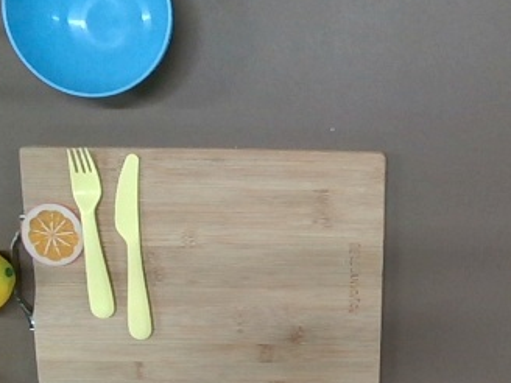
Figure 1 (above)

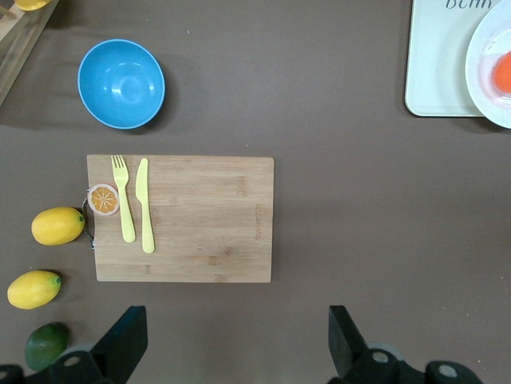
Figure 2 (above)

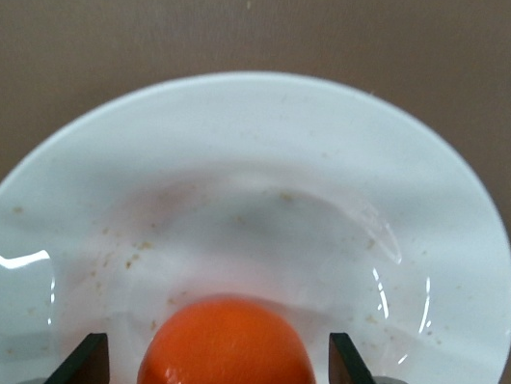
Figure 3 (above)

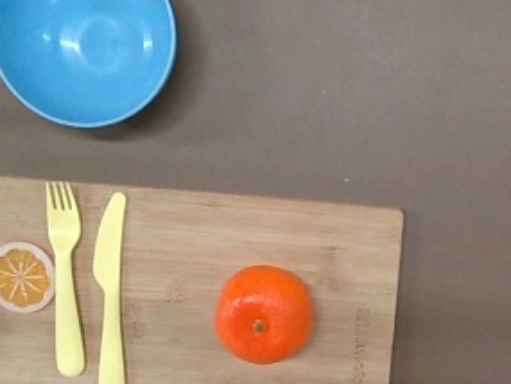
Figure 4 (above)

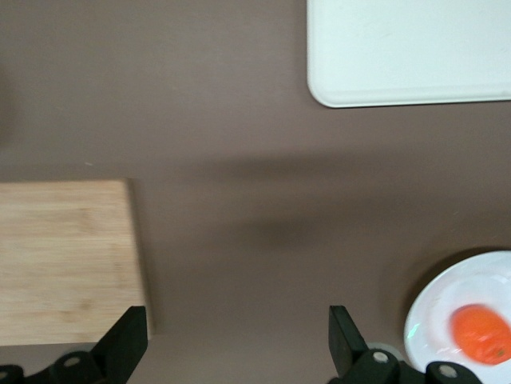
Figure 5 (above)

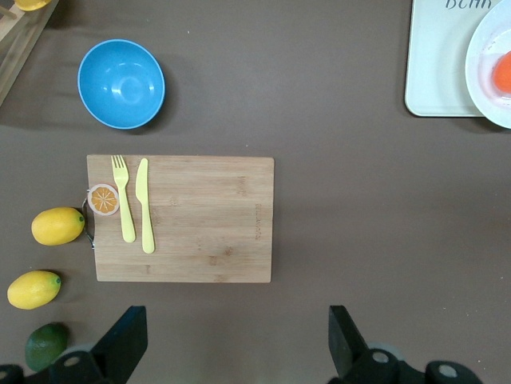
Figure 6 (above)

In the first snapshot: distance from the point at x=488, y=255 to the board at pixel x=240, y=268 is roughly 0.24 m
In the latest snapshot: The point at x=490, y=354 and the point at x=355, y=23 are 0.71 m apart.
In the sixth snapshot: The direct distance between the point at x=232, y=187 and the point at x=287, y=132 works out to 0.14 m.
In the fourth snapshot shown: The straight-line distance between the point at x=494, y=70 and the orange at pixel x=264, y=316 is 0.27 m.
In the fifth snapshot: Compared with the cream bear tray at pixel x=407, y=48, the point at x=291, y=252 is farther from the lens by 0.07 m.
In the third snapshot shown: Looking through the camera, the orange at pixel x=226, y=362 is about 0.13 m away.
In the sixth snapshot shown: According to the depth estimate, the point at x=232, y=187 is 0.56 m from the camera.
